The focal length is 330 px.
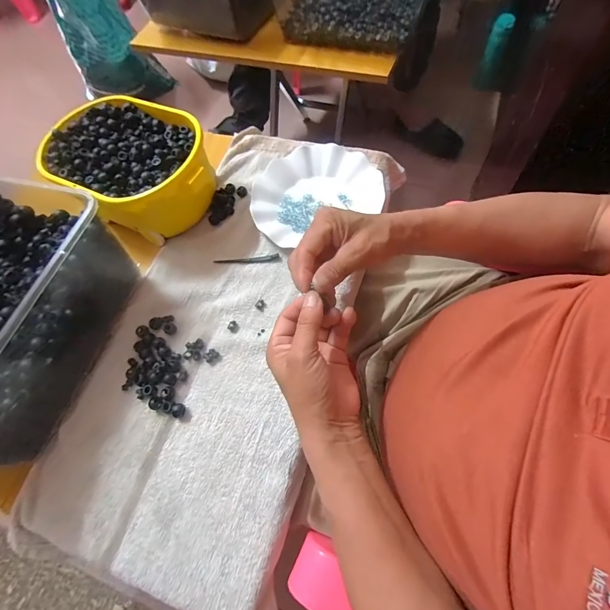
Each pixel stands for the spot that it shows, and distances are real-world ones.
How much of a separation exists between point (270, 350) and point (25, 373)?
248 mm

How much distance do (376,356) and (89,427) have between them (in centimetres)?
35.5

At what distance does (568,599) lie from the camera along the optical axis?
167 mm

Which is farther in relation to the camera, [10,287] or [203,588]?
[10,287]

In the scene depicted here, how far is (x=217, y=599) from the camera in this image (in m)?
0.309

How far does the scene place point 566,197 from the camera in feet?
1.198

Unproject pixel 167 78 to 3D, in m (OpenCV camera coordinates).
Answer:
(-0.604, -0.992, 1.462)

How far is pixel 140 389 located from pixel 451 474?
0.342 metres

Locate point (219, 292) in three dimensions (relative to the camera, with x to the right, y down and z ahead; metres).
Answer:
(-0.114, -0.016, 0.444)

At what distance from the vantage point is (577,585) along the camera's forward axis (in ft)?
0.546

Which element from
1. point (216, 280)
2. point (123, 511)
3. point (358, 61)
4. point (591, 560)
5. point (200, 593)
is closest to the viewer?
point (591, 560)

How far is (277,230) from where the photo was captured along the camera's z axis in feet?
1.515

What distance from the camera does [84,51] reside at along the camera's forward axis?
4.187 feet

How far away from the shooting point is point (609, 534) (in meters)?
0.167

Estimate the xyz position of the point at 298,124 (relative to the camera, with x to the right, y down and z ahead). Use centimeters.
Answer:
(-2.5, -72.1, 133.4)

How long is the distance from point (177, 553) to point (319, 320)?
0.883 ft

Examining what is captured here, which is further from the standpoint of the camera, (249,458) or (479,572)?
(249,458)

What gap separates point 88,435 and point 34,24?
272.1 cm

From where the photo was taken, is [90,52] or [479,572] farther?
[90,52]

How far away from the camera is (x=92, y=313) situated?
40.3cm

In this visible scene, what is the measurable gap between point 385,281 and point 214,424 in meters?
0.293

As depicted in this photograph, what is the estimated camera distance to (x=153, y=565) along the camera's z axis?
32.6 centimetres

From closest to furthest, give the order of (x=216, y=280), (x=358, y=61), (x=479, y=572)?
(x=479, y=572)
(x=216, y=280)
(x=358, y=61)
